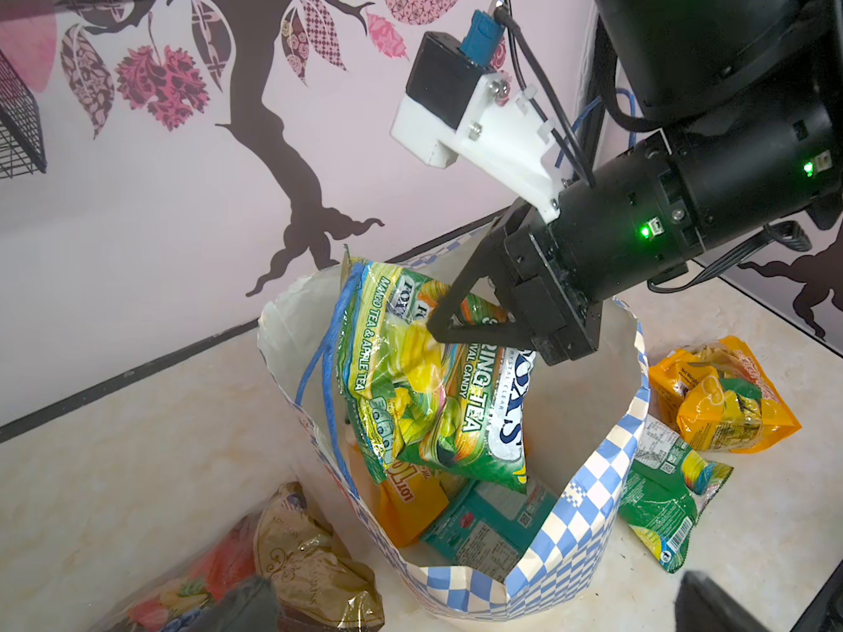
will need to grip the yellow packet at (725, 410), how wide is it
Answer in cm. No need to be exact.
13 cm

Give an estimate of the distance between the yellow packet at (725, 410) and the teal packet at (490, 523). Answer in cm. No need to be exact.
30 cm

